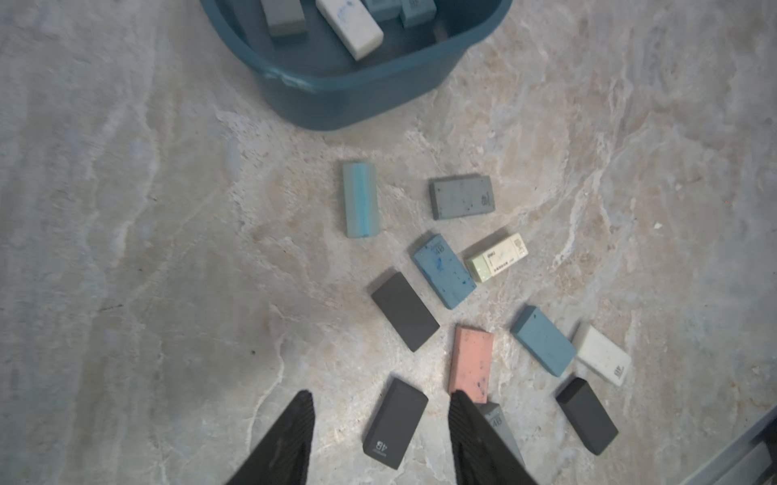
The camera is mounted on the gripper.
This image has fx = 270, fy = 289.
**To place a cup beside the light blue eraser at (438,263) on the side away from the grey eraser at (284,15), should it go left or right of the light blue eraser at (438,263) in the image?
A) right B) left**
A

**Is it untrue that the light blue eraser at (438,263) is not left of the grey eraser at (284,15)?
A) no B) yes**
A

